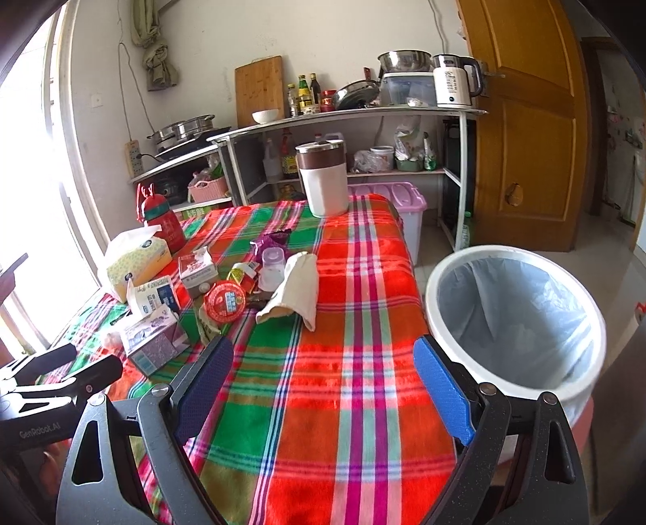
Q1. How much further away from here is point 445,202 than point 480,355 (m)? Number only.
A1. 0.923

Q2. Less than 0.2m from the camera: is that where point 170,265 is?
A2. no

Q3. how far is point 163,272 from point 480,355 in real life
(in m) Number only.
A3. 0.558

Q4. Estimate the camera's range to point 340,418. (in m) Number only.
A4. 0.157

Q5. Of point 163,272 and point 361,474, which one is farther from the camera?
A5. point 163,272

